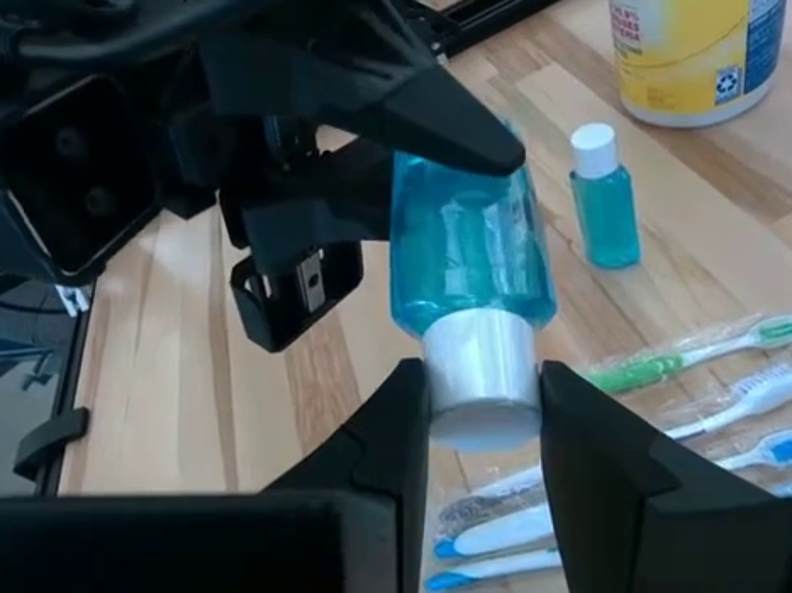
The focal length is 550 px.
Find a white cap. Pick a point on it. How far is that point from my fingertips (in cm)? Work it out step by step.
Where the fingertips would meet: at (484, 383), depth: about 10.9 cm
White cap: at (480, 376), depth: about 9.7 cm
Forward = object depth - fingertip depth = 9.7 - 10.9 = -1.2 cm
Right of the fingertips: about -0.2 cm
Down from the fingertips: about -0.3 cm
Total distance = sqrt(forward^2 + right^2 + down^2) = sqrt((-1.2)^2 + (-0.2)^2 + (-0.3)^2) = 1.3 cm
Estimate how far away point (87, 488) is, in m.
0.380
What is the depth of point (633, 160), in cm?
39.6
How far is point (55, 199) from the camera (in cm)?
13.4
